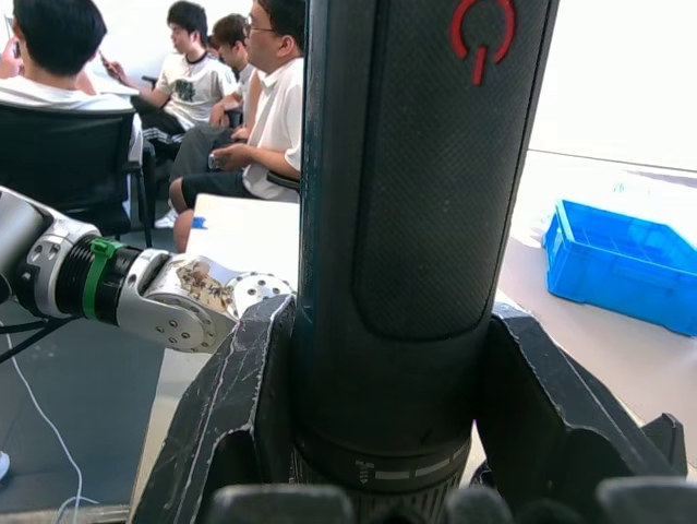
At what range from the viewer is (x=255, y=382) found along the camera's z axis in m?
0.064

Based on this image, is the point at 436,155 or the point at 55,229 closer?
the point at 436,155

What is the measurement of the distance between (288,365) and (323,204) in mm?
34

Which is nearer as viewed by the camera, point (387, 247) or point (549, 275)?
point (387, 247)

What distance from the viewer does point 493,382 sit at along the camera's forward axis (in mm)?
76

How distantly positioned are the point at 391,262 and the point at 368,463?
37mm

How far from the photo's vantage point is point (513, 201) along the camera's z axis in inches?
2.56

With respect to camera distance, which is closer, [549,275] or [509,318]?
[509,318]

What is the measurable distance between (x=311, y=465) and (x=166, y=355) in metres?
0.299

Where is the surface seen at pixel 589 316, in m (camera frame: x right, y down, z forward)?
(0.299, 0.067, 0.535)

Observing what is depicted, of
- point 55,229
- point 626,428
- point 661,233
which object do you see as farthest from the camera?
point 661,233

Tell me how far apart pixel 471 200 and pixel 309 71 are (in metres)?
0.030

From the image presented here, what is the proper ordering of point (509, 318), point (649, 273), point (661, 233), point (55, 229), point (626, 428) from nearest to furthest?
1. point (626, 428)
2. point (509, 318)
3. point (55, 229)
4. point (649, 273)
5. point (661, 233)

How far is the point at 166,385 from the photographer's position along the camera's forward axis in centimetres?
31.4

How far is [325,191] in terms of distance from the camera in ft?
0.203

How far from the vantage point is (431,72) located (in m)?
0.054

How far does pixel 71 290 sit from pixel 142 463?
11.7 cm

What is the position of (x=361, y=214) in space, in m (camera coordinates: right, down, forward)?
(0.002, -0.007, 0.060)

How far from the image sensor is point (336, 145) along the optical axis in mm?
59

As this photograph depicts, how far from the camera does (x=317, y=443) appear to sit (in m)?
0.078

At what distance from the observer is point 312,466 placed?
81 mm

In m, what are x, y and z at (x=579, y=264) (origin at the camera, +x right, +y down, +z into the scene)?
(0.296, 0.004, 0.552)
